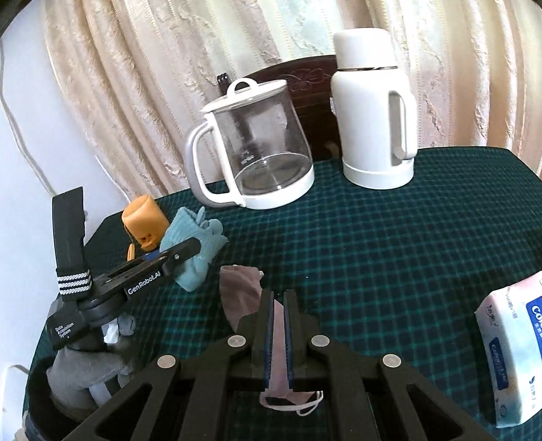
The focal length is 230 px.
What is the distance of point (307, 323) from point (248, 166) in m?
0.282

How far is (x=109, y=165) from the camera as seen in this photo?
0.614 meters

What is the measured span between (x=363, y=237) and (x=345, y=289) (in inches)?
3.05

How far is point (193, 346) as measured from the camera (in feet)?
0.724

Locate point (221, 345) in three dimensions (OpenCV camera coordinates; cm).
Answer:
(-1.8, 4.5, 7.3)

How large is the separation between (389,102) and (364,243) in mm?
186

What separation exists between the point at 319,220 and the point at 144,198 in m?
0.302

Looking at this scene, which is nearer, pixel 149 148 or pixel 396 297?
pixel 396 297

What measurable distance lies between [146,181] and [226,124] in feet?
1.647

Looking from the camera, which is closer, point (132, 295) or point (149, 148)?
point (132, 295)

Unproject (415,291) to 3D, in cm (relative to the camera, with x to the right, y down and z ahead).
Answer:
(14.6, 7.0, 19.3)

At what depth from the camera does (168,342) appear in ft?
0.759

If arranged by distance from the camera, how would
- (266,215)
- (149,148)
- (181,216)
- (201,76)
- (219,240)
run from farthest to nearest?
(149,148)
(201,76)
(266,215)
(219,240)
(181,216)

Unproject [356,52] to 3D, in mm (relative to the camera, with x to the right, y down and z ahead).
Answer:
(108, -223, 228)

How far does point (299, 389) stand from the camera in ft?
0.202

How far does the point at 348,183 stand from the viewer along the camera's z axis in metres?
0.360

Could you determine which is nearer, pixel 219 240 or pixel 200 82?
pixel 219 240

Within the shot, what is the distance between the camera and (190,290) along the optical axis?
0.759ft

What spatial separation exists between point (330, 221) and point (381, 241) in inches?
3.08

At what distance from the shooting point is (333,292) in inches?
8.89

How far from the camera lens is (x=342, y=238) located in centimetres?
27.7

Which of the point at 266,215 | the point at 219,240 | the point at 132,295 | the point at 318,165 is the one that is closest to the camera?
the point at 132,295

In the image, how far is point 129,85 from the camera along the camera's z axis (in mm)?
428
